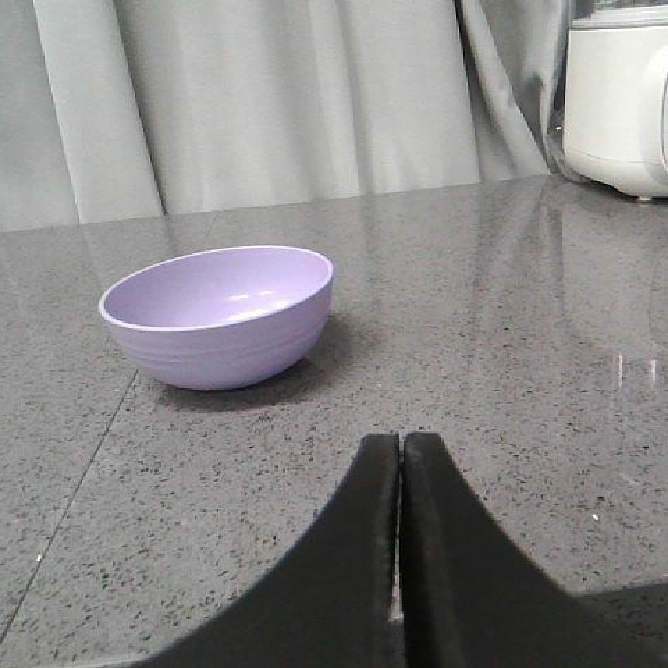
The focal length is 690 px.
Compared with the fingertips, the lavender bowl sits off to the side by 5.8 in left.
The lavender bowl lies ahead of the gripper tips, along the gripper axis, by 12.4 in.
